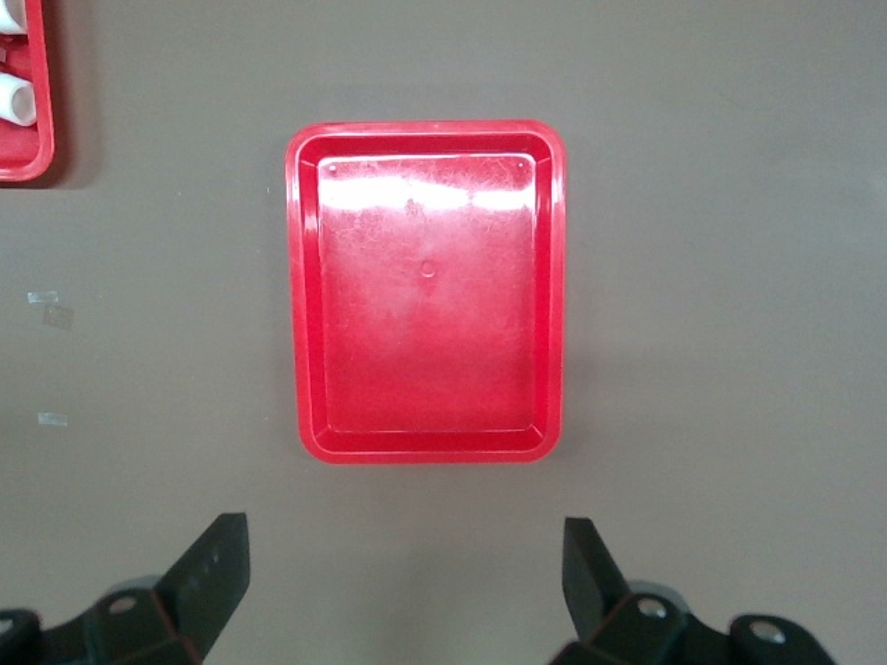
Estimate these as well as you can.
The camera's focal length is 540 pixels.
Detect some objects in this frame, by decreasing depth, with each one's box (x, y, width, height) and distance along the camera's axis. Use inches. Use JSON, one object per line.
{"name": "clear tape piece", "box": [37, 413, 31, 14], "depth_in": 22.6}
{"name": "clear tape piece", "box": [42, 303, 31, 28], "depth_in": 22.0}
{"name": "clear tape piece", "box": [28, 291, 32, 14], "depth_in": 21.9}
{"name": "red plastic tray", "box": [286, 121, 279, 342], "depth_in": 21.4}

